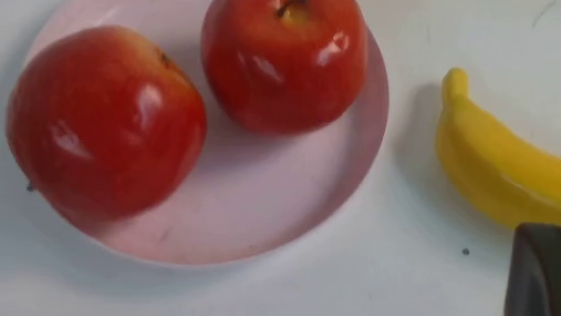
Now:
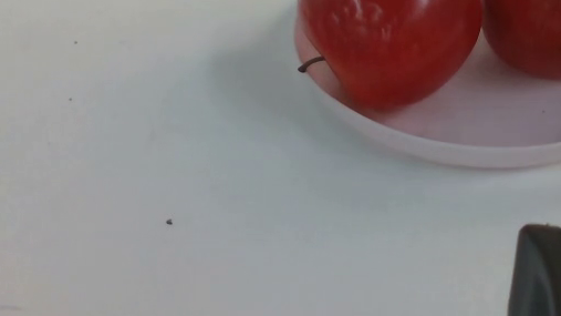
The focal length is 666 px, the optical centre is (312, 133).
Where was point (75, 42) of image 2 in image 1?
out of view
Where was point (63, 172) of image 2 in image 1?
out of view
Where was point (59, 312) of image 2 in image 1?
out of view
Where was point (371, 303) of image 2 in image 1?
out of view
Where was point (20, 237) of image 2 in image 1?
out of view
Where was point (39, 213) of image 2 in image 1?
out of view
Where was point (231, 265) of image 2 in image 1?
out of view
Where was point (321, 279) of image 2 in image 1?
out of view
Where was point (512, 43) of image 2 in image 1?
[247, 117]
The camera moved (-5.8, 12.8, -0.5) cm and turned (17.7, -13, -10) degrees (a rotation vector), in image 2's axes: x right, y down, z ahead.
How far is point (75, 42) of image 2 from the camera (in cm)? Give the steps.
In image 1: out of view, so can't triangulate
Depth: about 39.3 cm
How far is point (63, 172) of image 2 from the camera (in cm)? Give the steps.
In image 1: out of view, so can't triangulate
Depth: about 31.4 cm
